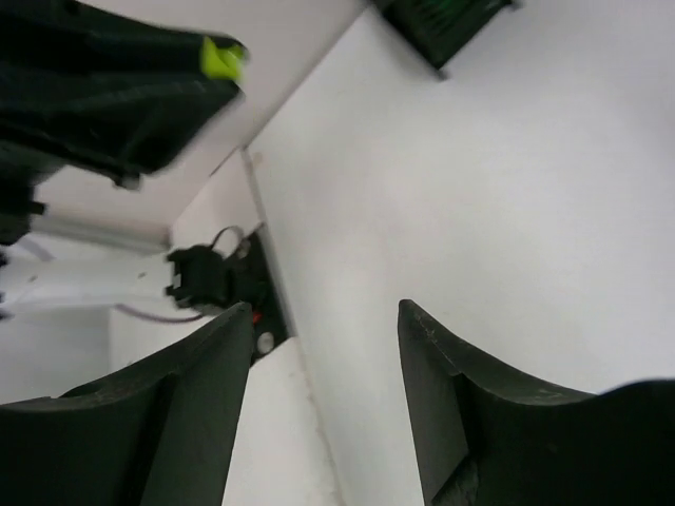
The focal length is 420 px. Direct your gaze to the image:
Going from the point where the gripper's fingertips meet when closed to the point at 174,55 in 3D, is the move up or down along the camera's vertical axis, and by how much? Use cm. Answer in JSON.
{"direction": "up", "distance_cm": 12.3}

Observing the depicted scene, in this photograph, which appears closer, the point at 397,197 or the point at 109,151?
the point at 109,151

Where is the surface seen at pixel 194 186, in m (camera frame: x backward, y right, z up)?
(-0.829, -0.289, 0.139)

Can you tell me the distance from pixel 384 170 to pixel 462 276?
0.18m

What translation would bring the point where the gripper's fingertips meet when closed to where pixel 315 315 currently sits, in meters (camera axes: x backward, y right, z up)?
(-0.417, -0.027, -0.062)

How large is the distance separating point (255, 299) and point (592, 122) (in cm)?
46.7

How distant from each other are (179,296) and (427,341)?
18.62 inches

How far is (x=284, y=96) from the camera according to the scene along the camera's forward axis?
28.09 inches

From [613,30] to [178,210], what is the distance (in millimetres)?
778

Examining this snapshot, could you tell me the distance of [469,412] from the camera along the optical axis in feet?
0.23

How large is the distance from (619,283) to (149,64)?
37.1 cm

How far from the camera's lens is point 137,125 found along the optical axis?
0.22 metres

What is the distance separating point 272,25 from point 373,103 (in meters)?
0.20

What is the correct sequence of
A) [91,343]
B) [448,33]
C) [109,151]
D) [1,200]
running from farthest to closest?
[91,343], [448,33], [1,200], [109,151]

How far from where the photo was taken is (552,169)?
39.0 cm

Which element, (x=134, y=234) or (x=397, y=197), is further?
(x=134, y=234)

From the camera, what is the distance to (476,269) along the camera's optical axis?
0.42 m

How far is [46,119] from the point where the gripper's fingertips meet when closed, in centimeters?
17.0

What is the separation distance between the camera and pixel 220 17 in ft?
1.89

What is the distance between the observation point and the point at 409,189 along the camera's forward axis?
498 millimetres

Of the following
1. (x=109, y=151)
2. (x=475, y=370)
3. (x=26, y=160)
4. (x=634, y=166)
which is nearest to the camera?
(x=475, y=370)

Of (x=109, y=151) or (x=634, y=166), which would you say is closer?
(x=109, y=151)

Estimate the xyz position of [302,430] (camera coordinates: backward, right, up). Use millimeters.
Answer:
(-540, -49, -227)

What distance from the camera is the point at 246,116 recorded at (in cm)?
72.6

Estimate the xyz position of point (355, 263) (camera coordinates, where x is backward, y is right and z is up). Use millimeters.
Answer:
(-535, 21, -9)

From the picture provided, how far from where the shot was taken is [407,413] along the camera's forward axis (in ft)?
1.46

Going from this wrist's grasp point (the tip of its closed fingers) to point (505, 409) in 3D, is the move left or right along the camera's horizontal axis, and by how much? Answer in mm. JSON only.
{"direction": "right", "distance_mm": 27}
